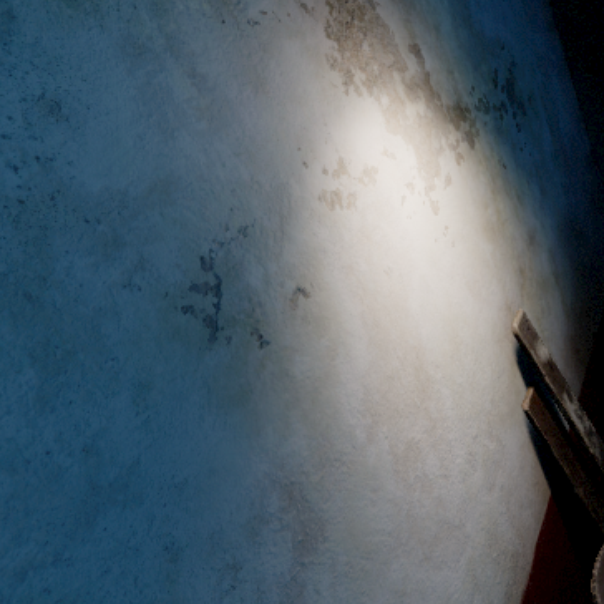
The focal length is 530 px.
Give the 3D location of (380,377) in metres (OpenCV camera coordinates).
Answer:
(0.27, 0.23, 1.77)

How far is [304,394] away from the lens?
1526 mm

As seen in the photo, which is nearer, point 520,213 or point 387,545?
point 387,545

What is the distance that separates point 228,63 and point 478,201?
57.7 inches

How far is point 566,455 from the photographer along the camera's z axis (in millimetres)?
2554

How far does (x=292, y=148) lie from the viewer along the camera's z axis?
155 centimetres

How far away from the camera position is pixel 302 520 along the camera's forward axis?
58.9 inches

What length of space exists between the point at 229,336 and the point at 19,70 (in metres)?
0.71

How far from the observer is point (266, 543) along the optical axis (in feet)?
4.63

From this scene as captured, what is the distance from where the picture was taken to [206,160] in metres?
1.33

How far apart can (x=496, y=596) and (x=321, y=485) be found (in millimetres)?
1142

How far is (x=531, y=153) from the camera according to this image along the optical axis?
3.00 m

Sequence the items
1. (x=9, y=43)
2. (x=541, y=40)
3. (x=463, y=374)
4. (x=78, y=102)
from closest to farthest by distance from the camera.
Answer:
(x=9, y=43)
(x=78, y=102)
(x=463, y=374)
(x=541, y=40)

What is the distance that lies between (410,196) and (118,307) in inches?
47.5

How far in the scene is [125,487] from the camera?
46.2 inches

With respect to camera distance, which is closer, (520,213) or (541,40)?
(520,213)

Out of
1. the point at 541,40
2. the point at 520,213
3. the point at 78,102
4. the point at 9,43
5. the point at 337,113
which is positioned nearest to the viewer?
the point at 9,43

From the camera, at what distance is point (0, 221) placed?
1025mm

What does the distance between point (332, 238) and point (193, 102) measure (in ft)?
1.91

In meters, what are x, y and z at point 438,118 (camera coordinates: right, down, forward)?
(0.61, -0.82, 2.20)

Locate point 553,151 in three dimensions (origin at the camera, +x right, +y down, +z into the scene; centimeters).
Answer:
(172, -102, 331)

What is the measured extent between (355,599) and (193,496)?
2.14ft
